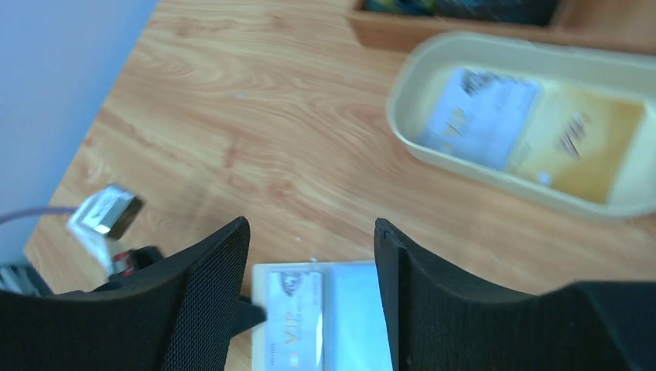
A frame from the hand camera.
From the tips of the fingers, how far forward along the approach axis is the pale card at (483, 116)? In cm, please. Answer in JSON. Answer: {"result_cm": 13.7}
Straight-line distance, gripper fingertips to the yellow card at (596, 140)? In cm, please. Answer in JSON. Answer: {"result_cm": 22.4}
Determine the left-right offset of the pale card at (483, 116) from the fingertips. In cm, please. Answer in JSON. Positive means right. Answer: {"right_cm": 13.7}
